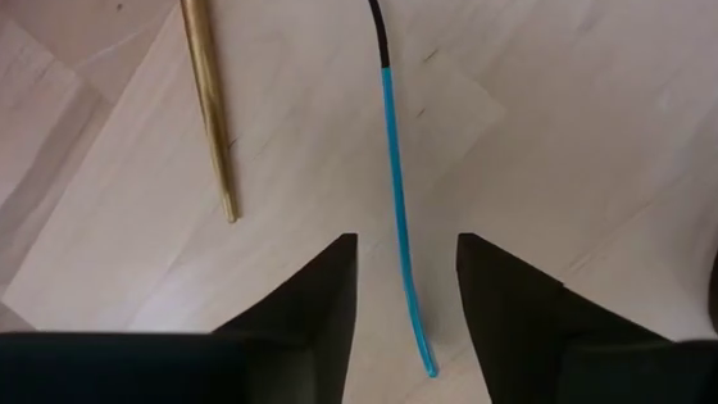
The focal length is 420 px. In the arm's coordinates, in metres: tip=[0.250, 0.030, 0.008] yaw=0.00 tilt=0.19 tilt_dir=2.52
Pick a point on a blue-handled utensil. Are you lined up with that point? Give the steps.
Blue-handled utensil: pixel (395, 173)
Going straight down, the gripper lands at: (410, 223)
Gap right in the image ≈ -0.005 m
Gap up in the image ≈ 0.016 m
Image right, in the arm's axes = (cos(yaw), sin(yaw)) = (cos(0.00), sin(0.00)) = (1.000, 0.000)
Image up, in the arm's axes = (-sin(yaw), cos(yaw)) = (0.000, 1.000)
Move = gap right × image right + gap up × image up = -0.005 × (1.000, 0.000) + 0.016 × (0.000, 1.000) = (-0.005, 0.016) m
New position = tip + move = (0.250, 0.030) + (-0.005, 0.016) = (0.245, 0.046) m
Distance to move = √((-0.005)² + 0.016²) = 0.017 m
Lined up (within 0.02 m)? 0.017 < 0.02, so yes
